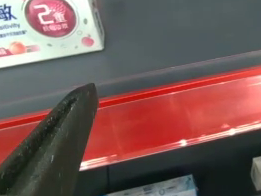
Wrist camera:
viewer distance to the surface at (112, 84) - 202 mm
extra depth of the surface at (168, 3) over the surface at (120, 54) - 39 mm
more remote of the surface at (179, 165) and the surface at (9, 79) - the surface at (179, 165)
z offset the surface at (243, 164) from the surface at (192, 7) - 361 mm
the surface at (120, 54)–the surface at (192, 7) distance - 74 mm
